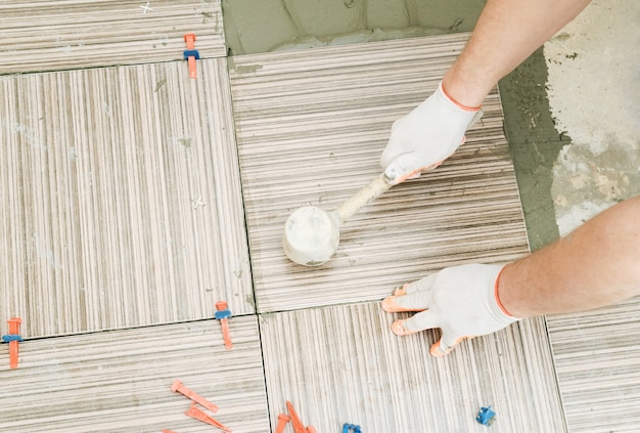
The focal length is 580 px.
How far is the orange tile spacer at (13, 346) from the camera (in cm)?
118.9
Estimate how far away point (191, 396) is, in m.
1.19
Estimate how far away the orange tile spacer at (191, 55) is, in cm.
134.1
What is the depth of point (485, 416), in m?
1.21
